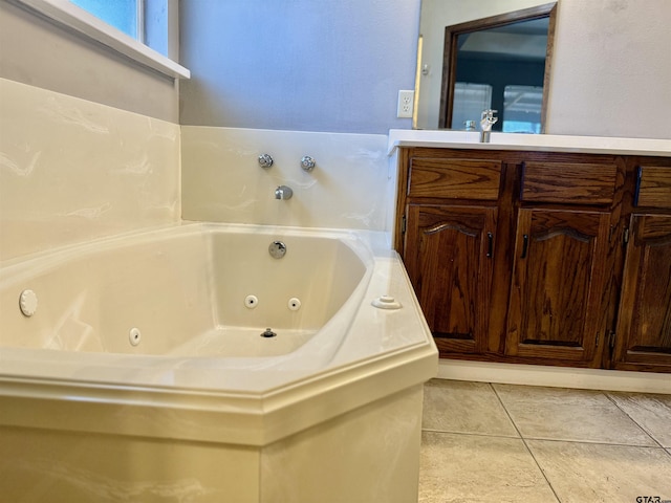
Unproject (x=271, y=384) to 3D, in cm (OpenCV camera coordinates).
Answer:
(-8, 16, 55)

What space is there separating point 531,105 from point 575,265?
0.81 m

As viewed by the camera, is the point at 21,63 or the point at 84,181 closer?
the point at 21,63

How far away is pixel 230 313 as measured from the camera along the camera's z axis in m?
1.93

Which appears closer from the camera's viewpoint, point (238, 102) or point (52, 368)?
point (52, 368)

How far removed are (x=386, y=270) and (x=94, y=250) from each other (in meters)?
0.84

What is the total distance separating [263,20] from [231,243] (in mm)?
1038

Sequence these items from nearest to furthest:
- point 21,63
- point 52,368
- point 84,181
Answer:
point 52,368 < point 21,63 < point 84,181

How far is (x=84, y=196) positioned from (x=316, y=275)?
903 mm

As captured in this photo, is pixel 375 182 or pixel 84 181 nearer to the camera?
pixel 84 181

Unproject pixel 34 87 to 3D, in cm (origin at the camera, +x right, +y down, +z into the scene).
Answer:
(-80, -43, 121)

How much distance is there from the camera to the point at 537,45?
2.03 m

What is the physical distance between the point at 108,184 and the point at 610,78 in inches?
83.1

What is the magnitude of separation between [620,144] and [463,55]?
80cm

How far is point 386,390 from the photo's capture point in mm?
638

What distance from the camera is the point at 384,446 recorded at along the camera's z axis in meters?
0.66

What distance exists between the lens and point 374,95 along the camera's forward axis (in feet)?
6.93

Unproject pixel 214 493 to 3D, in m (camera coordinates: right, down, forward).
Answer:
(-0.15, 0.29, 0.55)

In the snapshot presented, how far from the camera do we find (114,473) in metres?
0.55

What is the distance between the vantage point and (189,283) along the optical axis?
1.77m

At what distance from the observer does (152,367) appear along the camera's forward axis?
59cm

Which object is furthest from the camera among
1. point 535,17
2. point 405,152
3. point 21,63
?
point 535,17

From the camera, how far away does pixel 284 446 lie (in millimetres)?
549
